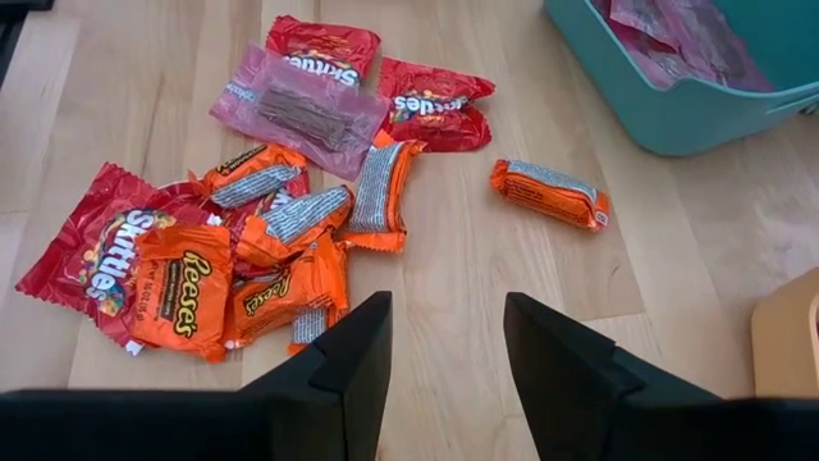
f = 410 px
For someone standing behind the camera and facing the same way, is the red pack near (433, 94) to their left or right of the pink packet near (291, 108)?
right
Moving from the red pack near (433, 94) to the pink packet near (291, 108), does the horizontal pixel coordinate increase?
no
